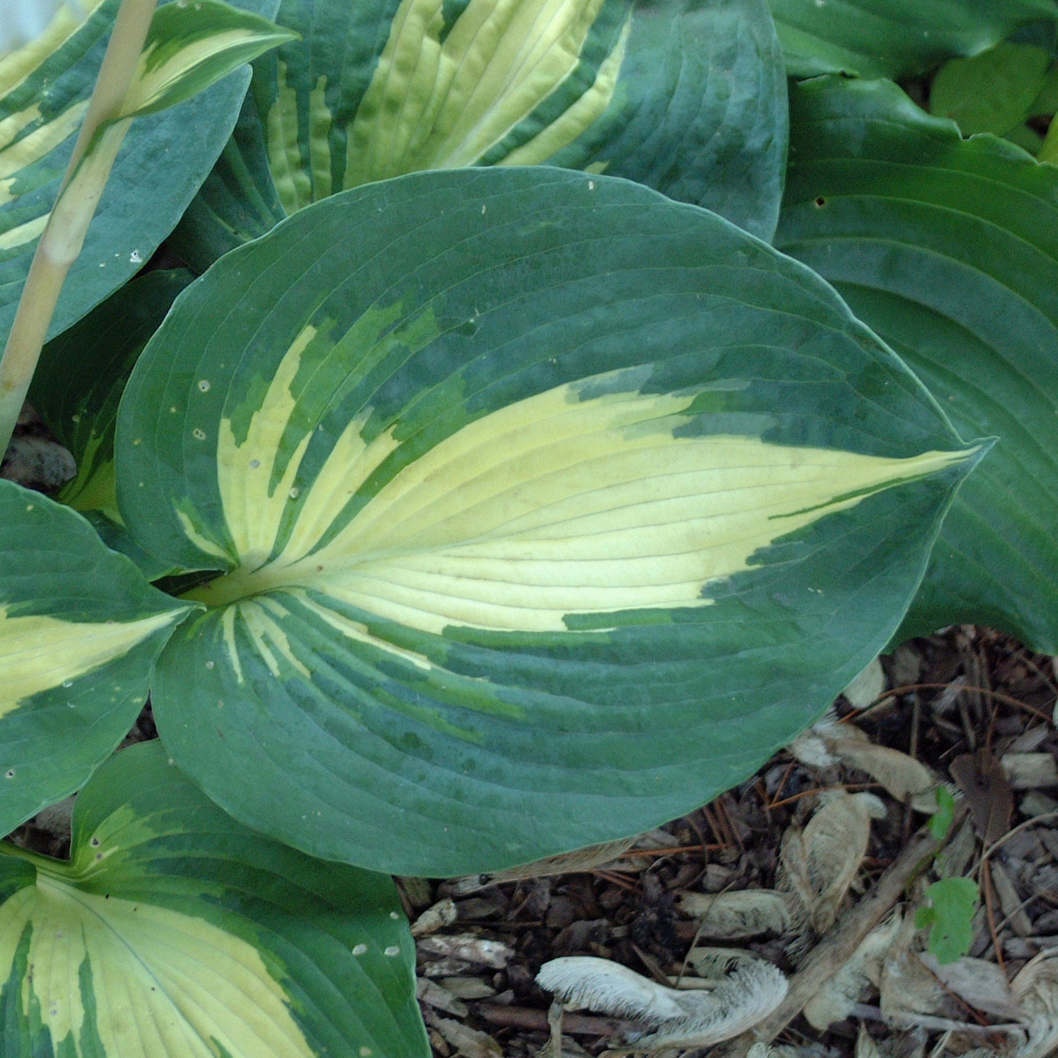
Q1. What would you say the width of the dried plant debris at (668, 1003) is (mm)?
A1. 15 mm.

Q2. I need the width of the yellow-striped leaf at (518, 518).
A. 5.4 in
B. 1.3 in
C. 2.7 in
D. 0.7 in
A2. A. 5.4 in

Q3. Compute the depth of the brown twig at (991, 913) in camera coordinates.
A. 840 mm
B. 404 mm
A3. B. 404 mm

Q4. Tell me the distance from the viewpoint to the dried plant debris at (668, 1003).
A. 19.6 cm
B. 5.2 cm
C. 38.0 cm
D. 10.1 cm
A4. C. 38.0 cm

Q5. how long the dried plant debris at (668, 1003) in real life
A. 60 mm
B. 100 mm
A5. A. 60 mm

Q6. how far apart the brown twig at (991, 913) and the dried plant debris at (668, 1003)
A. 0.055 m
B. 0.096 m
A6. B. 0.096 m

